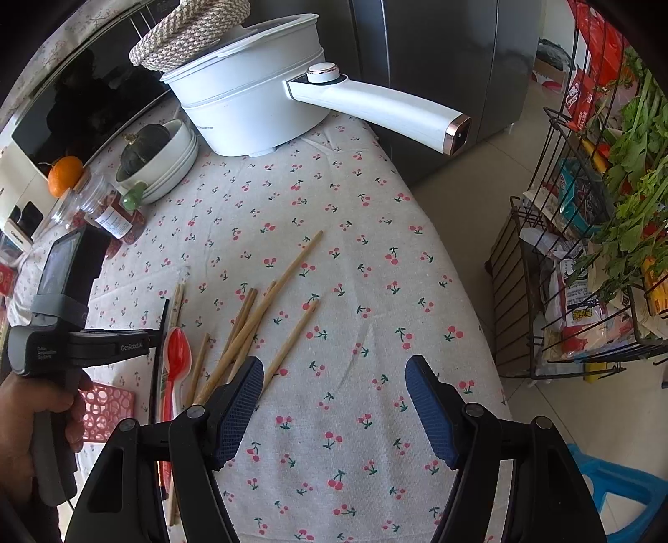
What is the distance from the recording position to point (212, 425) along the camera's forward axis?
0.07 m

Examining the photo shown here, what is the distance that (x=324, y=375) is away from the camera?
0.665 ft

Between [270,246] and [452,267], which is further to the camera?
[270,246]

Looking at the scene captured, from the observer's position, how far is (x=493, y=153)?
658 mm

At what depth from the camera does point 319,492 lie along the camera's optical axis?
0.16 m

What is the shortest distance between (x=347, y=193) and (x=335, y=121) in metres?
0.17

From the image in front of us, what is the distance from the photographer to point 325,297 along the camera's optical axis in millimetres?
230

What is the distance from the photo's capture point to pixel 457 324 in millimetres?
196

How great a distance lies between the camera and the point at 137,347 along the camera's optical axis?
6.10 inches

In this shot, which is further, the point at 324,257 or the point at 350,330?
the point at 324,257

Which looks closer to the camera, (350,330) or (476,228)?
(350,330)

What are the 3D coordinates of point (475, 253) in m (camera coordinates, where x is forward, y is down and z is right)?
(0.546, -0.096, 0.334)

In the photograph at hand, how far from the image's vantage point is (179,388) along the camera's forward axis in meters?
0.21

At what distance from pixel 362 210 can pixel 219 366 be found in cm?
21.0

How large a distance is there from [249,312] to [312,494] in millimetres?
175

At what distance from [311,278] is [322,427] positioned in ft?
0.44

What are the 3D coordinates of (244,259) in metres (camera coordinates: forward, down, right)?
(0.264, -0.037, -0.098)
